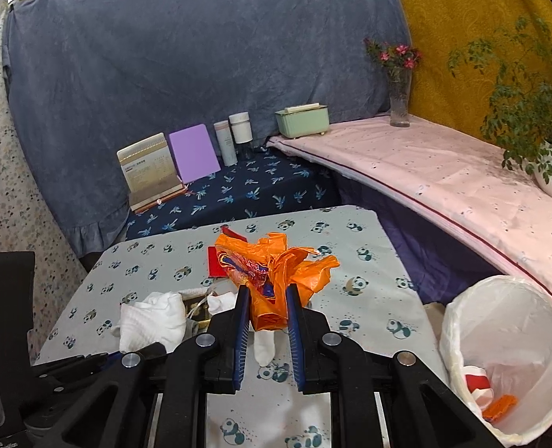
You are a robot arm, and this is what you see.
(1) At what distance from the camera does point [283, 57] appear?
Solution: 85.1 cm
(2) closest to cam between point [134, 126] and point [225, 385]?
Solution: point [225, 385]
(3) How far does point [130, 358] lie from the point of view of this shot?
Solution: 6.0 cm
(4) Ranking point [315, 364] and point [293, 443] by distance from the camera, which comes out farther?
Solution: point [293, 443]
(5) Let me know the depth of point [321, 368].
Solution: 6.6 cm
